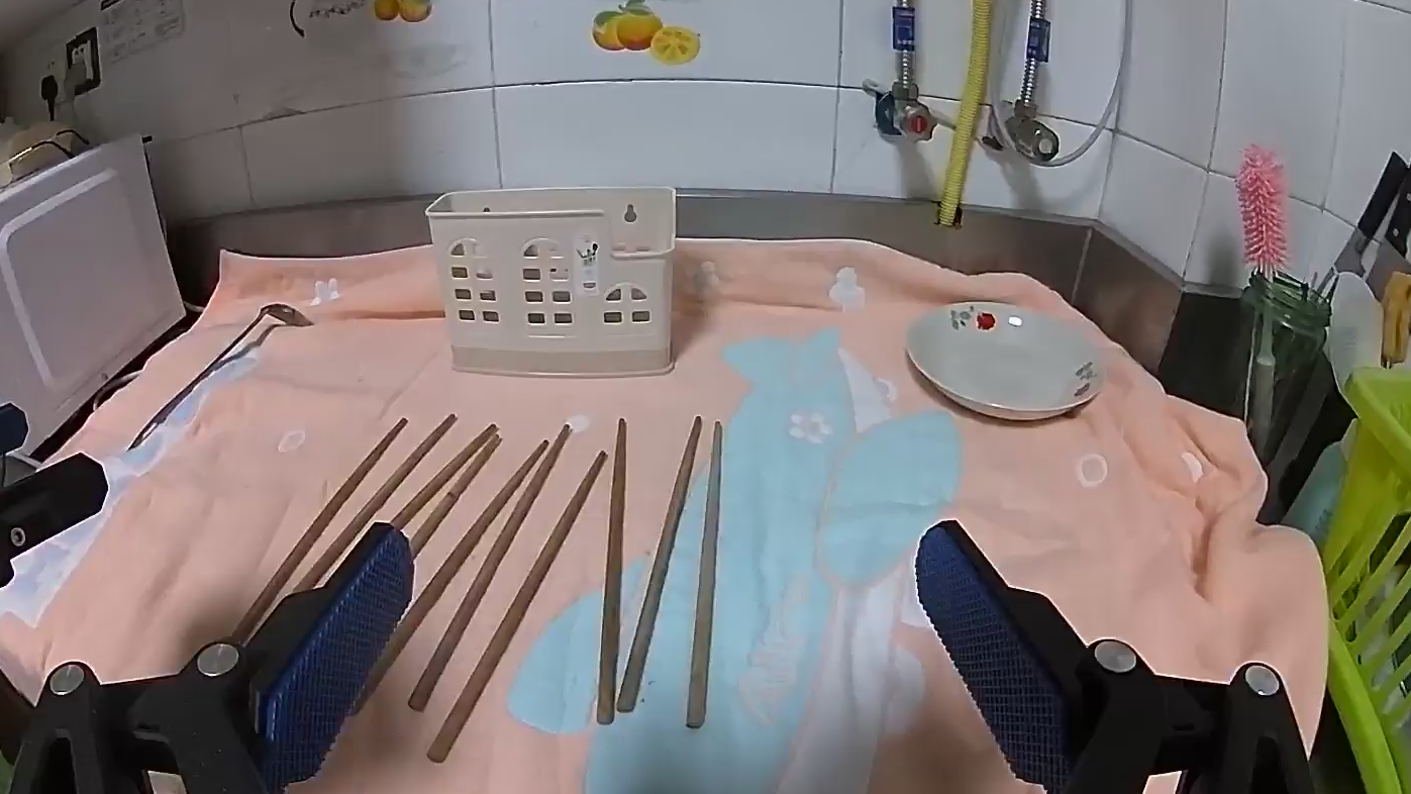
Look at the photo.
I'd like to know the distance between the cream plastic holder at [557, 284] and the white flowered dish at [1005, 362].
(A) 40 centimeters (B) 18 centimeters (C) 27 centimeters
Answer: (A) 40 centimeters
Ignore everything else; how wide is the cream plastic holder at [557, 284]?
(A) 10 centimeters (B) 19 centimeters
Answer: (B) 19 centimeters
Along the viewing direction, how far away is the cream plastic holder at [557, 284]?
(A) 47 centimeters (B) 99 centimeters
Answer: (A) 47 centimeters
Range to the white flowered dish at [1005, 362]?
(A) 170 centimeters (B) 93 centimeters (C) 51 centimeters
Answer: (C) 51 centimeters
